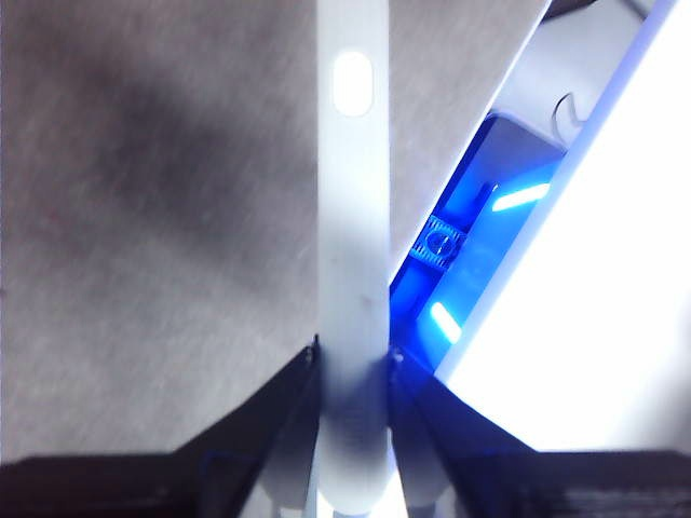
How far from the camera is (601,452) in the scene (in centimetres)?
5.7

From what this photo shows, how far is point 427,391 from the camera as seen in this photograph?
101 mm

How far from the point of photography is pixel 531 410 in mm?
246

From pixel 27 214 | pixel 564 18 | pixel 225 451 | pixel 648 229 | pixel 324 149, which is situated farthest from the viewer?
pixel 564 18

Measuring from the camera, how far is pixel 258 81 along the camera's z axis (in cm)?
21.9

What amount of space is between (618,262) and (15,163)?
0.280 m

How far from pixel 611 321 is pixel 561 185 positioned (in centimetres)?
7.1

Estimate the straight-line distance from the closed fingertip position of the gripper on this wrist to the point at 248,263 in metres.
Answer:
0.108

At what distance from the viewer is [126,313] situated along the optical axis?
0.224 meters

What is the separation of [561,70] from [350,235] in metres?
1.038

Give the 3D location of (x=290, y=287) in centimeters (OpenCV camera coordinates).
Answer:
(-2.9, 1.3, 22.9)

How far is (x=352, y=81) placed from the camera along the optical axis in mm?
113

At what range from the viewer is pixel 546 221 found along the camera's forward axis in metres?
0.237

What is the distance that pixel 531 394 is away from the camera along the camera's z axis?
0.245 metres

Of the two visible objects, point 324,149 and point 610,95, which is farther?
point 610,95

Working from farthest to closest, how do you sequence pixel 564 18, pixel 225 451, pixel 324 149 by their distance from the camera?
pixel 564 18, pixel 324 149, pixel 225 451

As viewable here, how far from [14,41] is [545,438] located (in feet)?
1.012

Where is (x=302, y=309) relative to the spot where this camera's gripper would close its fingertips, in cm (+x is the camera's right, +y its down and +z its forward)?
(-2.4, -0.4, 9.7)

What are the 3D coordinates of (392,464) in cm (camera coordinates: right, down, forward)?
(1.0, 5.3, 12.7)

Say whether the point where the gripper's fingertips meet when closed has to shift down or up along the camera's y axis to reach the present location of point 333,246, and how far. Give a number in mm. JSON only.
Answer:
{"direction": "up", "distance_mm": 30}

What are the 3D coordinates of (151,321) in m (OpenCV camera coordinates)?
(-0.092, 0.028, 0.225)

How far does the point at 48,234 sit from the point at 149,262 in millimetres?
45

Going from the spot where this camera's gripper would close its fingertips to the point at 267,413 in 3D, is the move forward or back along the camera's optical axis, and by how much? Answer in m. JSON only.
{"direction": "back", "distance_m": 0.041}

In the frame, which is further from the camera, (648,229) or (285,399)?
(648,229)

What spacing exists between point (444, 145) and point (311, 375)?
0.150m

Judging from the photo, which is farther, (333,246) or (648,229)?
(648,229)

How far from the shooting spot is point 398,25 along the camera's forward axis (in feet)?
0.726
